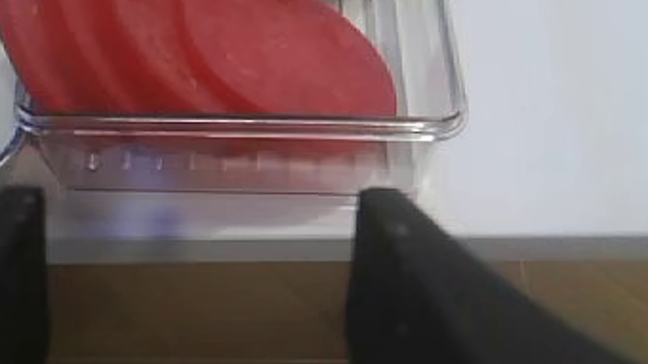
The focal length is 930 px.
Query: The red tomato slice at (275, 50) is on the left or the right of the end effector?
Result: I'd say right.
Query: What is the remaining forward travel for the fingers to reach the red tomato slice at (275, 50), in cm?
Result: About 17.9 centimeters along the axis.
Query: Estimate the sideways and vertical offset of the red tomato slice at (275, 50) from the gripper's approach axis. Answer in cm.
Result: You'd move 2.6 centimeters right and 3.9 centimeters down.
